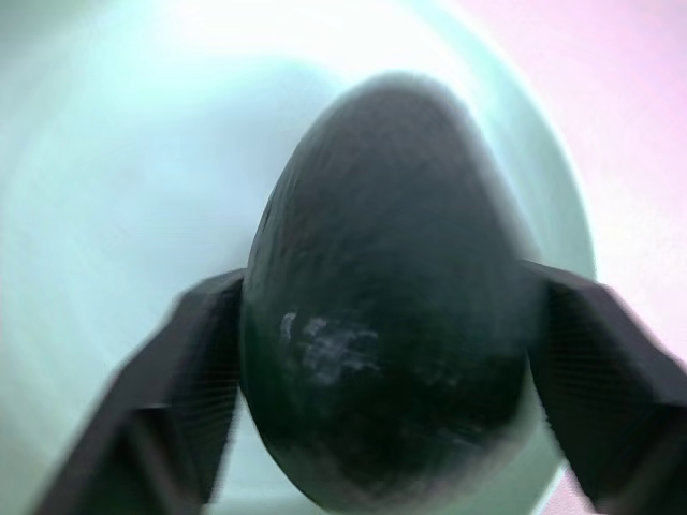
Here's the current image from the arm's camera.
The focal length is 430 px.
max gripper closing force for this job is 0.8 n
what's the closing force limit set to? the closing force limit is 0.8 n.
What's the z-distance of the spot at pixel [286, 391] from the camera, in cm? 6.4 centimeters
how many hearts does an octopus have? three hearts
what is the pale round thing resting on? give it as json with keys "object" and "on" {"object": "pale round dish", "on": "pinkish surface"}
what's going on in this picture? a gripper with two dark fingers is around a dark green, egg-shaped object above a pale round dish on a pinkish surface.
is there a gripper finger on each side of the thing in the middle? yes, there's one on the left and one on the right.
